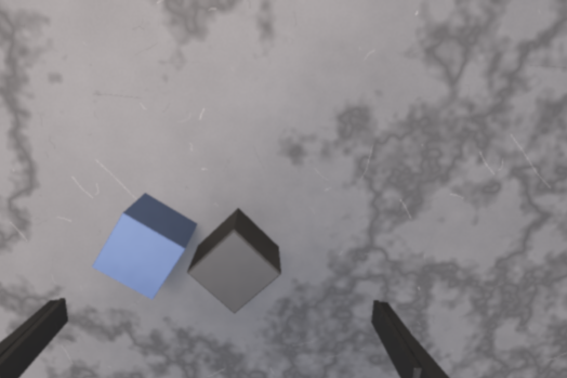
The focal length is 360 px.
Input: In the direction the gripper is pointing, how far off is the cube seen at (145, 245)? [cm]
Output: About 4.3 centimetres
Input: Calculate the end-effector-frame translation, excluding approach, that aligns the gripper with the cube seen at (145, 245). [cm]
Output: Left: 3.6 centimetres, up: 0.4 centimetres
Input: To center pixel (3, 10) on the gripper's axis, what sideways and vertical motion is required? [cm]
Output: Left: 9.5 centimetres, up: 9.9 centimetres
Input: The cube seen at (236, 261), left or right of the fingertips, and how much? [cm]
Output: Right: 0.2 centimetres
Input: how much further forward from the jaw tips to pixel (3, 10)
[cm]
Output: About 6.9 centimetres
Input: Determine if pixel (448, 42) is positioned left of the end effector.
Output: No
